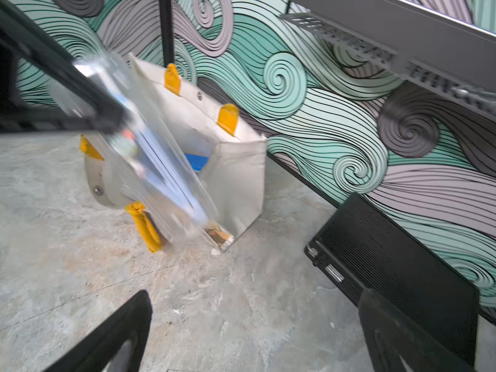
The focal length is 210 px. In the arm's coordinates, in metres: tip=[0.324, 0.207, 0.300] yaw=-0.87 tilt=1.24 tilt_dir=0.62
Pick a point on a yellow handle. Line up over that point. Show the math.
Yellow handle: pixel (153, 236)
Going straight down, the gripper lands at: (201, 369)
Error right in the image ≈ -0.108 m
Error up in the image ≈ 0.146 m
Image right, in the arm's axes = (cos(yaw), sin(yaw)) = (cos(-0.87), sin(-0.87)) = (0.645, -0.764)
Image up, in the arm's axes = (-sin(yaw), cos(yaw)) = (0.764, 0.645)
Move = error right × image right + error up × image up = -0.108 × (0.645, -0.764) + 0.146 × (0.764, 0.645) = (0.042, 0.177) m
Target = tip + move = (0.324, 0.207) + (0.042, 0.177) = (0.366, 0.384) m
Length of the move = √(0.042² + 0.177²) = 0.182 m
Already lined up (within 0.02 m)? 0.182 ≥ 0.02, so no
